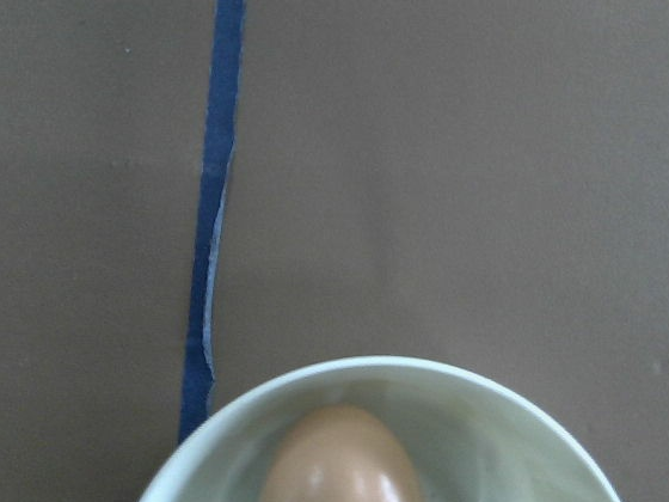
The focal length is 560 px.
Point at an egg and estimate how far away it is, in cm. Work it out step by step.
Location: (339, 465)
Endpoints: (272, 465), (412, 465)
Size in pixels = 412 - 272 = 140 px
True size ≈ 3.7 cm
Distance = focal length · true size / size in pixels = 560 · 3.7 / 140 = 14.8 cm
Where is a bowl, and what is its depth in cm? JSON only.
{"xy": [497, 430], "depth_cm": 15.3}
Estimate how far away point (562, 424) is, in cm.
17.3
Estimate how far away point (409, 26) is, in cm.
18.5
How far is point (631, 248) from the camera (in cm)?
17.8
